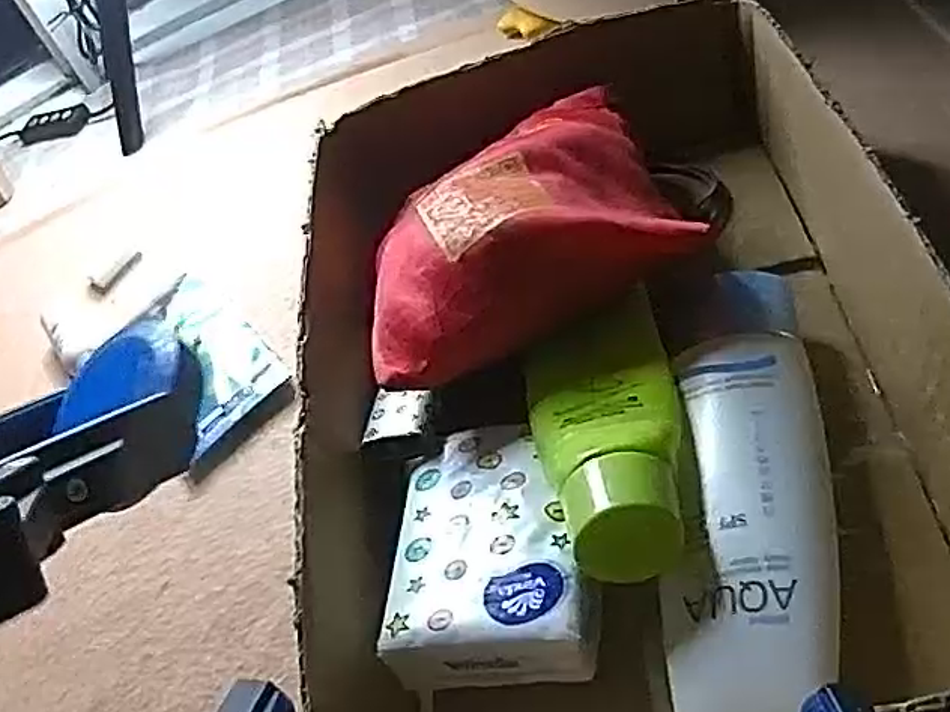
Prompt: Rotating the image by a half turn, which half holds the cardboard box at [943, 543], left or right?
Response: Left

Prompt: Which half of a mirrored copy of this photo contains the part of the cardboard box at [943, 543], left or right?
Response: Left

